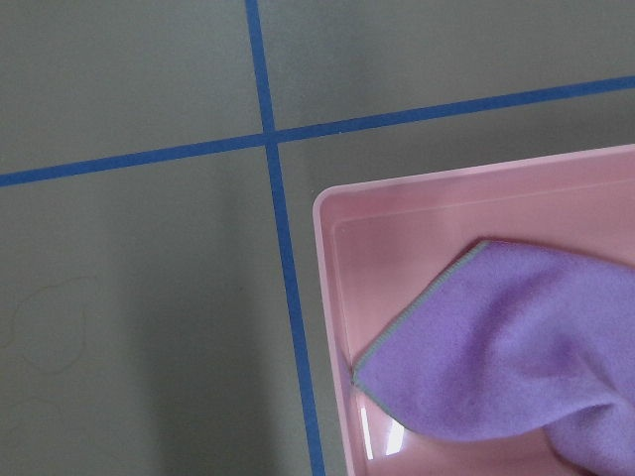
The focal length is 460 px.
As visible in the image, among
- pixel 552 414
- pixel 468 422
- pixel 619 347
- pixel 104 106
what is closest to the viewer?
pixel 552 414

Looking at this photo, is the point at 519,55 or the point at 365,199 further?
the point at 519,55

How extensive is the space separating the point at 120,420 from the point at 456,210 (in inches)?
12.38

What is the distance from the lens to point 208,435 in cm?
36.1

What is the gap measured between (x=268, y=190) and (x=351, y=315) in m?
0.120

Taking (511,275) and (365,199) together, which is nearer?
(365,199)

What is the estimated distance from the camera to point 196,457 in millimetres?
360

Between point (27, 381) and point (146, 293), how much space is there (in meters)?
0.119

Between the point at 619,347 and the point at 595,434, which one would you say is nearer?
the point at 595,434

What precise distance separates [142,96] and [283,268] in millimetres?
184

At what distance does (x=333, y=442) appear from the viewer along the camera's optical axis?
0.358 metres

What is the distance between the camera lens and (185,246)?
1.216 ft

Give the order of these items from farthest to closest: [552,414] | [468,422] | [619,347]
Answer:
[619,347], [468,422], [552,414]

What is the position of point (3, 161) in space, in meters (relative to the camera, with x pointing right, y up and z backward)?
(-0.261, 0.063, -0.379)

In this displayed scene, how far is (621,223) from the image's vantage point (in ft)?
1.183

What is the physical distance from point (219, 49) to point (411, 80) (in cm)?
16.0

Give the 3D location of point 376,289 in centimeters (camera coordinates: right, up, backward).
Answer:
(4.6, -4.1, -36.2)

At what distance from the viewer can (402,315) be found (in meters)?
0.358

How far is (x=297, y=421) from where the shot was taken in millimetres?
360

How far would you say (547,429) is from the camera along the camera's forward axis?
0.341 metres

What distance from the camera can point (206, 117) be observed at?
37.7cm

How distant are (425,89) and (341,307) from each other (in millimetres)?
189

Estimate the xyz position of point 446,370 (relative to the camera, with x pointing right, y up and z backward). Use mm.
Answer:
(97, -102, -348)
